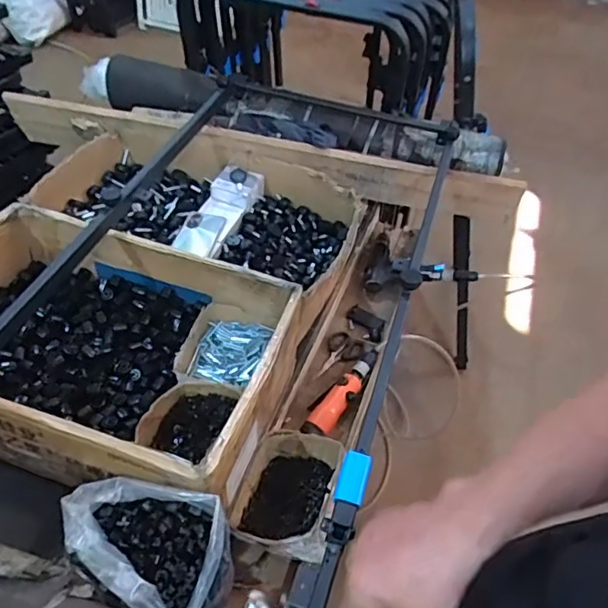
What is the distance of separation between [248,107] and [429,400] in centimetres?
118.0

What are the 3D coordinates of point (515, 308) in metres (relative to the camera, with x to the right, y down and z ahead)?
(0.745, 0.018, 2.010)

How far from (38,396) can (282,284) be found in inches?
15.82

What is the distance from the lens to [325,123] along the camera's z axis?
1208 mm

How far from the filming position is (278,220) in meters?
1.184

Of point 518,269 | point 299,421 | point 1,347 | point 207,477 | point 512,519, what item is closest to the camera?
point 512,519

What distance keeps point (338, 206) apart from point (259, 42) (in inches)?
28.90

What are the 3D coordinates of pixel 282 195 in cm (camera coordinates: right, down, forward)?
(-4.6, -22.9, 120.5)

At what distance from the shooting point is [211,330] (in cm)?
97.4

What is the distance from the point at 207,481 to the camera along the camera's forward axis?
0.653 m

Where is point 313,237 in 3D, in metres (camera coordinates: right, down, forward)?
(0.020, -0.136, 1.177)

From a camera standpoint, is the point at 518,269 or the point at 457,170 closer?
the point at 457,170

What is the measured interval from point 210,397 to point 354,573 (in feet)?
1.392

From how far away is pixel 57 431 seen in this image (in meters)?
0.675

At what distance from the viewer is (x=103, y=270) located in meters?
1.005

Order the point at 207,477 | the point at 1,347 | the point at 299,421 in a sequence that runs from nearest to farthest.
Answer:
1. the point at 207,477
2. the point at 1,347
3. the point at 299,421

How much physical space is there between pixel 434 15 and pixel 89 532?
1.284m

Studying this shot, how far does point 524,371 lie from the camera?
202.9 centimetres

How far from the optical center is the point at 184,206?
1.191 metres

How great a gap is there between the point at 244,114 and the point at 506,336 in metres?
1.269

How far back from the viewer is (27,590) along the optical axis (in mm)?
548

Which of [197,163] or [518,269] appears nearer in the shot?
[197,163]

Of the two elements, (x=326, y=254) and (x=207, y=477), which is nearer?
(x=207, y=477)
